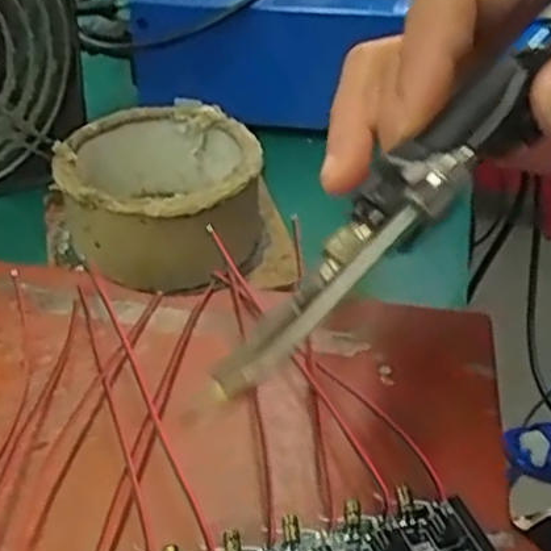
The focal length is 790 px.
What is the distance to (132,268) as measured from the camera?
0.325 m

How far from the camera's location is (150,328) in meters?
0.264

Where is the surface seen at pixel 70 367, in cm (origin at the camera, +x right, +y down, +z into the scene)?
(-6.6, 3.0, 24.8)

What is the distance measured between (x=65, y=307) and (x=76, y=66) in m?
0.157

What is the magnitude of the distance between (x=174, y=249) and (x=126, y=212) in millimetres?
24

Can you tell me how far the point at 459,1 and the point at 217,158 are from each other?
0.576 feet

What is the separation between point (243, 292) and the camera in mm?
279

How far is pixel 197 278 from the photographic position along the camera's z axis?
33.3cm

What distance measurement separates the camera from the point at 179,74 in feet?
1.470

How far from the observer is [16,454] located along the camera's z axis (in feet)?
0.712

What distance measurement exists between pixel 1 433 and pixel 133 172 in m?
0.186

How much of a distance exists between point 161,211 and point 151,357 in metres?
0.076

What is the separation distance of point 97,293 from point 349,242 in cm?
11.3

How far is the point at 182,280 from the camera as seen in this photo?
33.2cm

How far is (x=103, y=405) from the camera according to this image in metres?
0.234

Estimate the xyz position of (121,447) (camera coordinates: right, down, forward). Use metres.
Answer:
(-0.045, 0.051, 0.226)

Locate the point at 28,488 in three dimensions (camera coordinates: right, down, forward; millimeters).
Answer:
(-68, 59, 208)

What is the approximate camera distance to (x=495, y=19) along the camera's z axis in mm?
230
